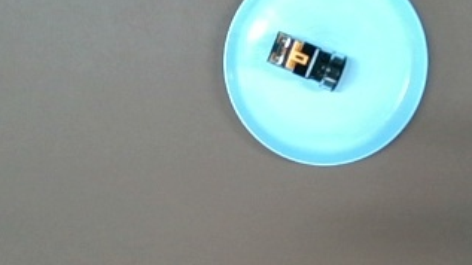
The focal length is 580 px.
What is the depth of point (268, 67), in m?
0.538
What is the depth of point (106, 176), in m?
0.567
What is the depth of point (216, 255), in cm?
58.6
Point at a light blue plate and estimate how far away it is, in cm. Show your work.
Position in the image: (334, 3)
Edges: (224, 61), (426, 61)
Size in the image = 426 - 224 = 202 px
Actual size ≈ 18.6 cm
Distance = focal length × actual size / size in the image = 580 × 18.6 / 202 = 53.4 cm
